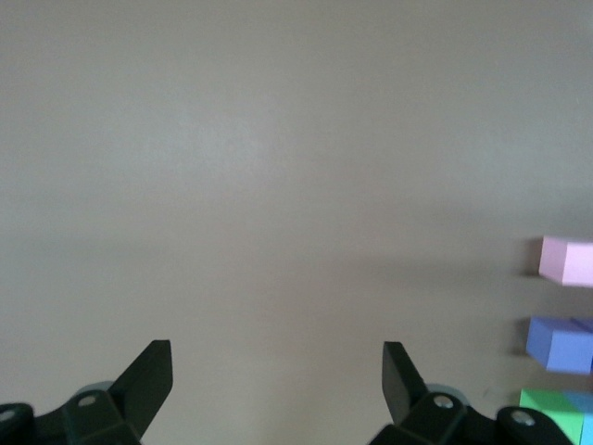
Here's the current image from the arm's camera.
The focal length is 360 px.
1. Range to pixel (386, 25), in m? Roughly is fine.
0.54 meters
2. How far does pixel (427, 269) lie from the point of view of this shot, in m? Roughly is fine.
0.59 meters
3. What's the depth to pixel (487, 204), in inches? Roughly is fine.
22 inches
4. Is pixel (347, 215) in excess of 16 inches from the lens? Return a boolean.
True
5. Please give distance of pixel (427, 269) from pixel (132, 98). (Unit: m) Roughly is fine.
0.57 meters
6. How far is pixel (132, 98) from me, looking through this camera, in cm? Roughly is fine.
59 centimeters
